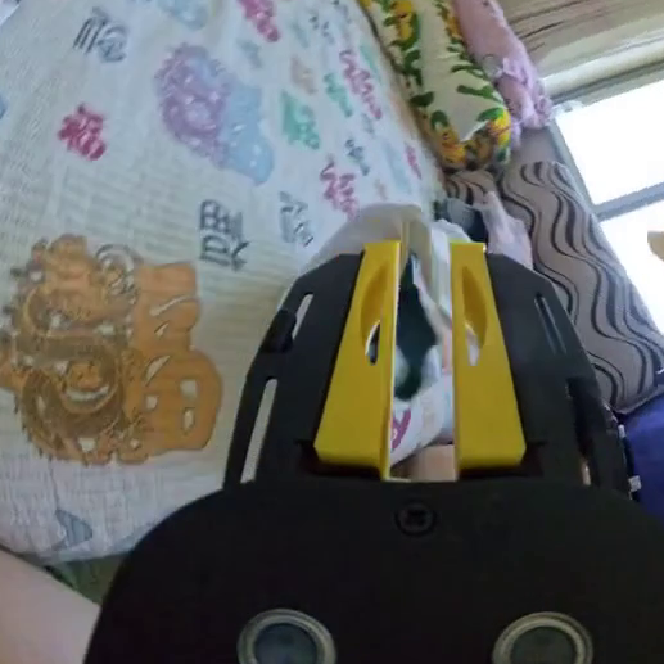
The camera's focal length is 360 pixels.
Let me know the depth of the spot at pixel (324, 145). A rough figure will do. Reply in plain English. 0.7 m.
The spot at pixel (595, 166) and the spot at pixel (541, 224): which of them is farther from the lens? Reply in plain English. The spot at pixel (595, 166) sits farther back.
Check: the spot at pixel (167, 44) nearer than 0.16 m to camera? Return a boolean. False
